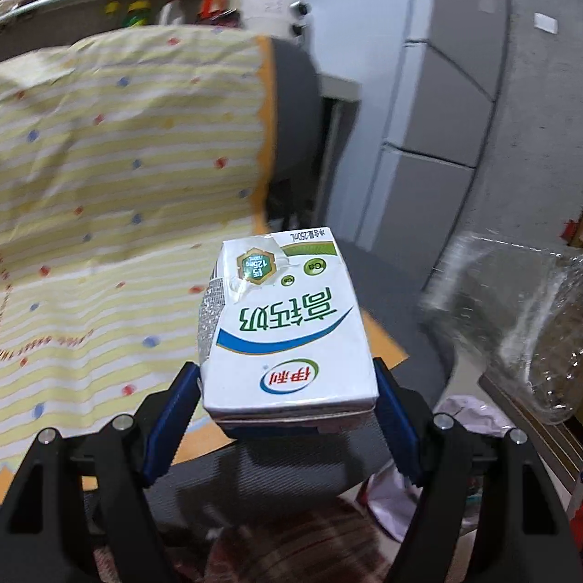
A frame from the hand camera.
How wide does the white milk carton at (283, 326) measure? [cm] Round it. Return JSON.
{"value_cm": 7}
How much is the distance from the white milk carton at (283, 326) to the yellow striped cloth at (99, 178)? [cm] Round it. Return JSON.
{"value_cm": 34}
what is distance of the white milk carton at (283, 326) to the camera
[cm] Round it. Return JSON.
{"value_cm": 12}
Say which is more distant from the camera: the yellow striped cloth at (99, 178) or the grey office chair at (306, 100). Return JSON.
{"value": "grey office chair"}
